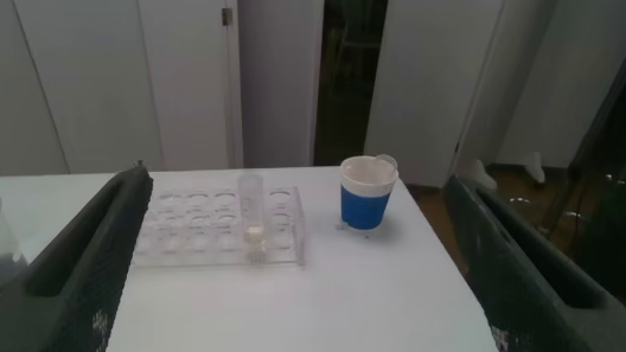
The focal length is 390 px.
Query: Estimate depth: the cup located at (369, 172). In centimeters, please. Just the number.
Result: 54.2
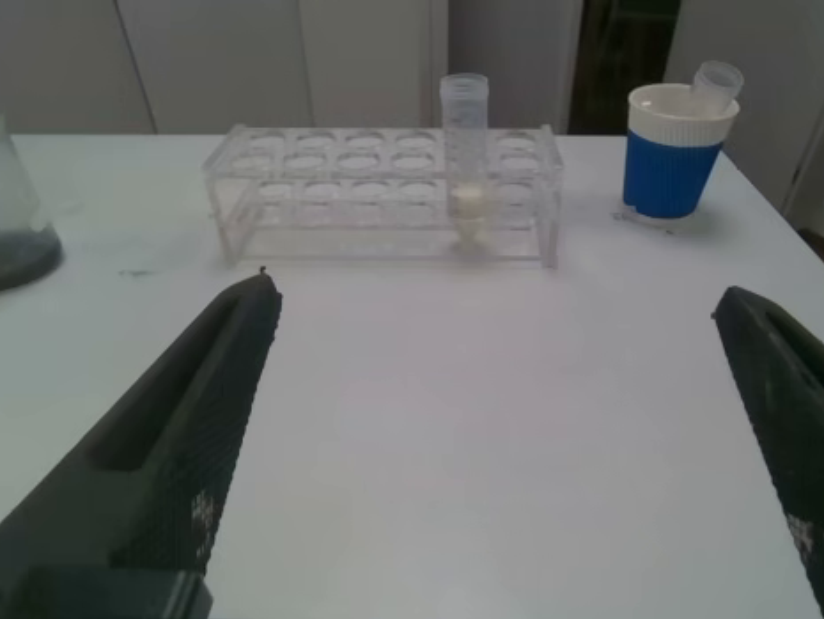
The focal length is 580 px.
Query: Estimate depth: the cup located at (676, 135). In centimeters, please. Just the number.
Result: 40.5
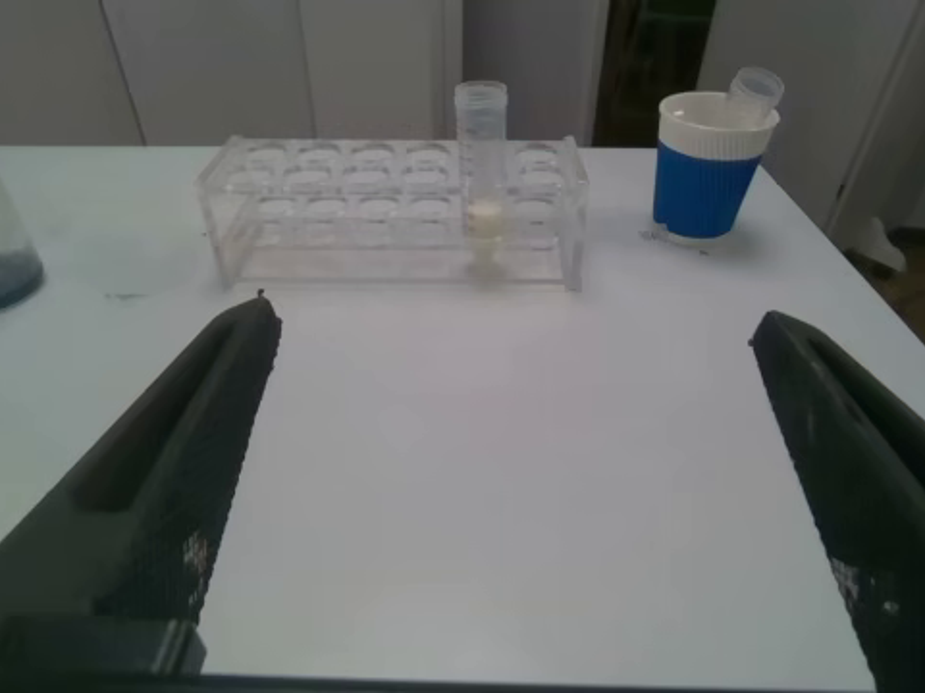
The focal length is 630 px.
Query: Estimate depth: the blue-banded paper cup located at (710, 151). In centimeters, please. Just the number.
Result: 40.6
